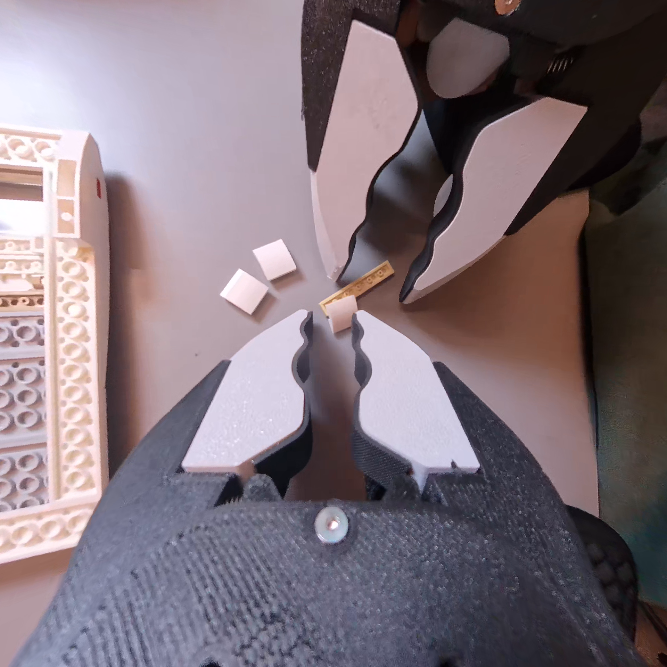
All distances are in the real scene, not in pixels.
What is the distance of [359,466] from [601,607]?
0.05 meters

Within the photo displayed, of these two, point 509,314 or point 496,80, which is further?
point 509,314

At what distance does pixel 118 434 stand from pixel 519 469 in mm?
148

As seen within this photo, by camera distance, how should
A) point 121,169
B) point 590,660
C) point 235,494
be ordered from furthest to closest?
point 121,169
point 235,494
point 590,660

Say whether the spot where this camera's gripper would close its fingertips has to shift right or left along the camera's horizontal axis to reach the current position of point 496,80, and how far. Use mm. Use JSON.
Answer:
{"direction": "right", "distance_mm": 60}

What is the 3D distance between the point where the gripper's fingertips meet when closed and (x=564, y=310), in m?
0.18

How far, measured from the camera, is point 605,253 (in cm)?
17.9

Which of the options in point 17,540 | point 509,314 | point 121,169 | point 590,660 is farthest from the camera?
point 509,314

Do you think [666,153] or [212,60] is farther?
[666,153]

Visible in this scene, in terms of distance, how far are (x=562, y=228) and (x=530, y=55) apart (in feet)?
0.58

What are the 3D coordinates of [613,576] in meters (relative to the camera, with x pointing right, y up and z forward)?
(0.169, -0.147, 0.169)

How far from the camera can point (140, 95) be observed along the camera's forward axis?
134 mm

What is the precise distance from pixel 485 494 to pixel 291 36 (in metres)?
0.23

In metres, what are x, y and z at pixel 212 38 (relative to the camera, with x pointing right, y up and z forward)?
(-0.063, 0.154, 0.146)

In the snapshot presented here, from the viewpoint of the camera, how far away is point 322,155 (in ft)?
0.33

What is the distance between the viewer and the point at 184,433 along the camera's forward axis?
2.75 inches

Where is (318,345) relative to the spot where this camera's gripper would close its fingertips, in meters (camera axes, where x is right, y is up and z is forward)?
(-0.008, -0.015, 0.006)

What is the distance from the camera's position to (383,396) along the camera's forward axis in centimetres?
8.2

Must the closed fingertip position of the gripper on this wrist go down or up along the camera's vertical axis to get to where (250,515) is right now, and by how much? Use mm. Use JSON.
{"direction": "down", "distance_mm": 42}

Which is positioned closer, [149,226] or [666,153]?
[149,226]

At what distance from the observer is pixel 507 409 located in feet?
0.60

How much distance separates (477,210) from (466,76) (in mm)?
45

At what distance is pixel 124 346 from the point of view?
125mm

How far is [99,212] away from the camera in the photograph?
0.12 metres

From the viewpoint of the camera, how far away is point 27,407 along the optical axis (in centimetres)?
10.6

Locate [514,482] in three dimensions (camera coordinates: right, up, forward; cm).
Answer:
(3.9, -3.2, 6.0)
